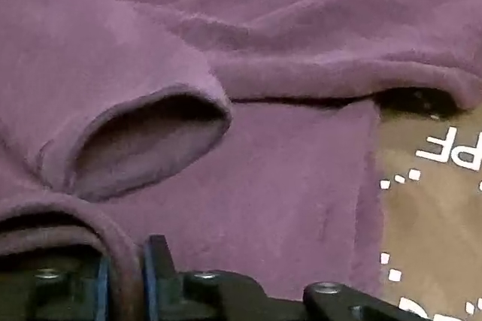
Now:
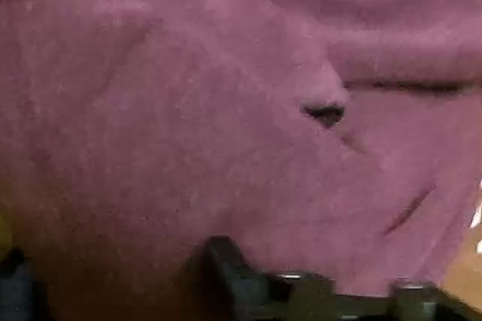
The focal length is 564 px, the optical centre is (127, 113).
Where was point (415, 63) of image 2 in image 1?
[310, 83]
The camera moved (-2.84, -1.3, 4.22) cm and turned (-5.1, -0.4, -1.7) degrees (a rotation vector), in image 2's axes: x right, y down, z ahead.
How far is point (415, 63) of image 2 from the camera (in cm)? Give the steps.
Match in image 1: (310, 83)
Lens distortion: too large to triangulate
Depth by eye ≈ 20.2 cm
